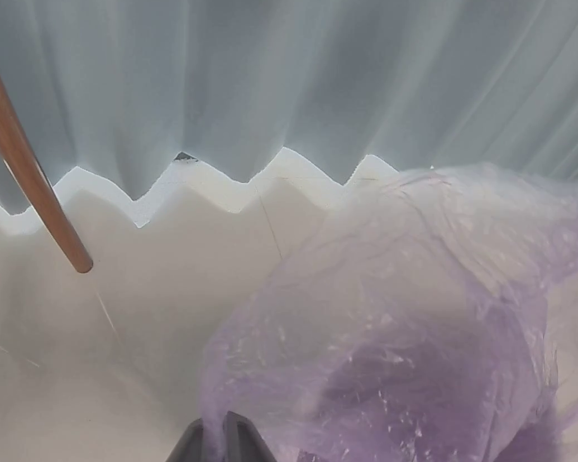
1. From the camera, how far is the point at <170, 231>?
about 43.0 centimeters
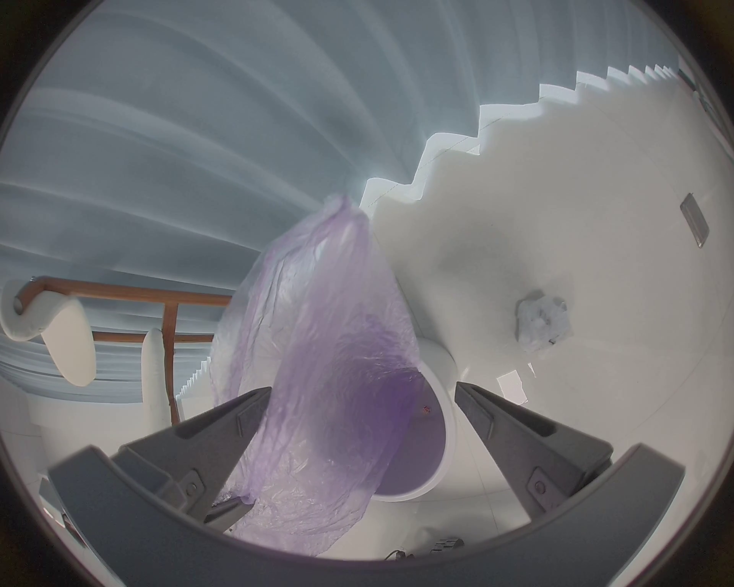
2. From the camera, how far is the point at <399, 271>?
about 47.7 centimeters
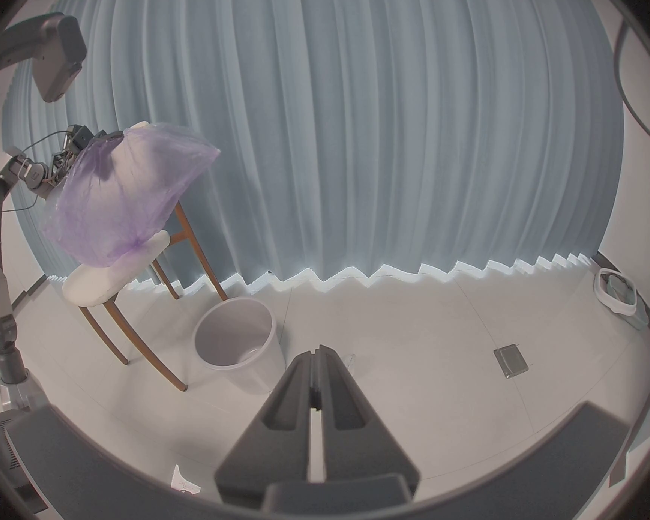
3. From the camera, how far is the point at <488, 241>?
about 79.6 centimeters
